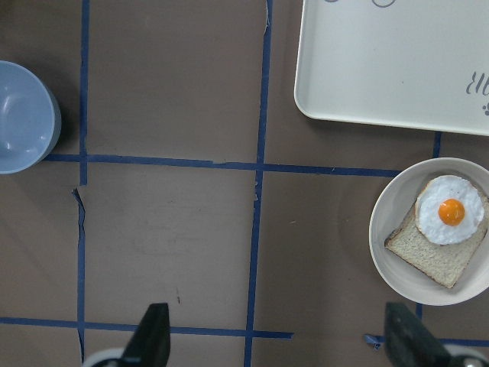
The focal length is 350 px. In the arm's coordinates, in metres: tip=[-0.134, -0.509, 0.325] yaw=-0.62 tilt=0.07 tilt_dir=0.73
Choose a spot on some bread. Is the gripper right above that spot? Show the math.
Bread: at (444, 263)
Where the gripper would land: (254, 215)
Error right in the image: about 0.255 m
Error up in the image: about -0.068 m
Image right, in the arm's axes = (cos(yaw), sin(yaw)) = (cos(-0.62), sin(-0.62)) = (0.814, -0.581)
Image up, in the arm's axes = (-sin(yaw), cos(yaw)) = (0.581, 0.814)
Move = error right * image right + error up * image up = 0.255 * (0.814, -0.581) + (-0.068) * (0.581, 0.814) = (0.168, -0.204) m
Goal = tip + move = (-0.134, -0.509) + (0.168, -0.204) = (0.034, -0.713) m
Distance to move = sqrt(0.168^2 + (-0.204)^2) = 0.264 m
Lined up (within 0.02 m)? 0.264 >= 0.02, so no
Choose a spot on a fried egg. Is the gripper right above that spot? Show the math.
Fried egg: at (448, 206)
Where the gripper would land: (254, 215)
Error right in the image: about 0.252 m
Error up in the image: about 0.012 m
Image right, in the arm's axes = (cos(yaw), sin(yaw)) = (cos(-0.62), sin(-0.62)) = (0.814, -0.581)
Image up, in the arm's axes = (-sin(yaw), cos(yaw)) = (0.581, 0.814)
Move = error right * image right + error up * image up = 0.252 * (0.814, -0.581) + 0.012 * (0.581, 0.814) = (0.212, -0.137) m
Goal = tip + move = (-0.134, -0.509) + (0.212, -0.137) = (0.078, -0.646) m
Distance to move = sqrt(0.212^2 + (-0.137)^2) = 0.252 m
Lined up (within 0.02 m)? 0.252 >= 0.02, so no
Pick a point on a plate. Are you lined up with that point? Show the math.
Plate: at (398, 196)
Where the gripper would land: (254, 215)
Error right in the image: about 0.197 m
Error up in the image: about 0.022 m
Image right, in the arm's axes = (cos(yaw), sin(yaw)) = (cos(-0.62), sin(-0.62)) = (0.814, -0.581)
Image up, in the arm's axes = (-sin(yaw), cos(yaw)) = (0.581, 0.814)
Move = error right * image right + error up * image up = 0.197 * (0.814, -0.581) + 0.022 * (0.581, 0.814) = (0.173, -0.097) m
Goal = tip + move = (-0.134, -0.509) + (0.173, -0.097) = (0.039, -0.606) m
Distance to move = sqrt(0.173^2 + (-0.097)^2) = 0.198 m
Lined up (within 0.02 m)? 0.198 >= 0.02, so no
